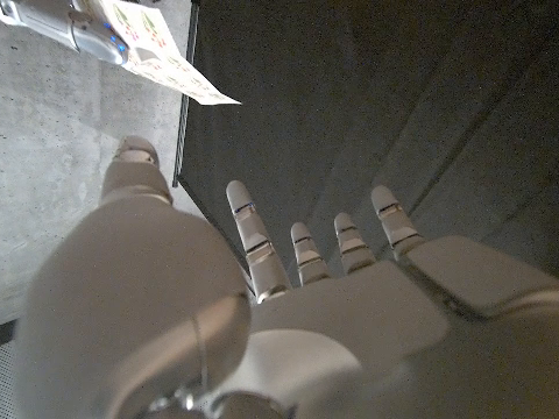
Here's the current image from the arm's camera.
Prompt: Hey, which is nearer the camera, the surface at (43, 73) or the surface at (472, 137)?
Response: the surface at (472, 137)

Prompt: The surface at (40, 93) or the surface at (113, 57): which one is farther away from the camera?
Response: the surface at (40, 93)

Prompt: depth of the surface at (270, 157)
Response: 65.4 cm

